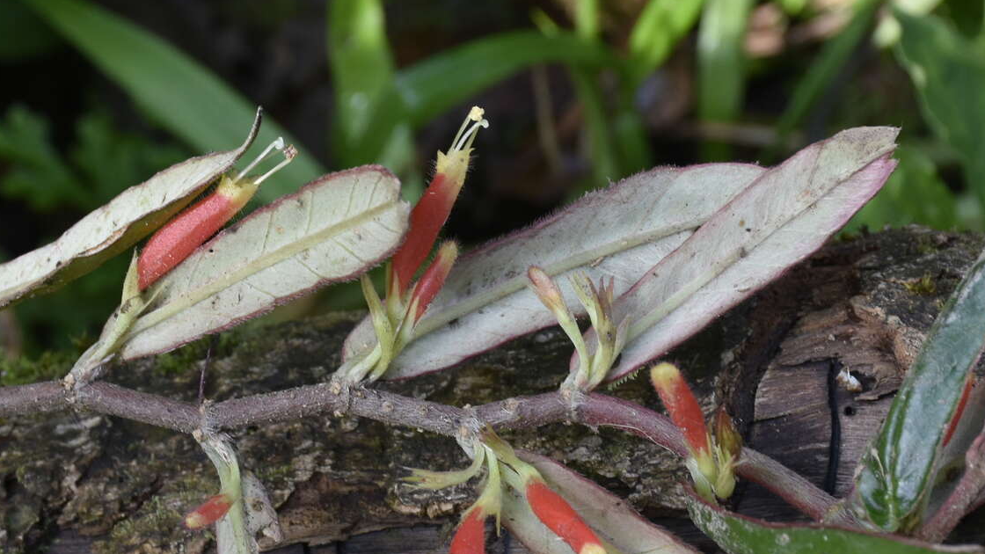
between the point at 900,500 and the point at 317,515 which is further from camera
the point at 317,515
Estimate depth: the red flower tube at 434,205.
9.7 inches
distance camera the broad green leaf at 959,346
8.8 inches
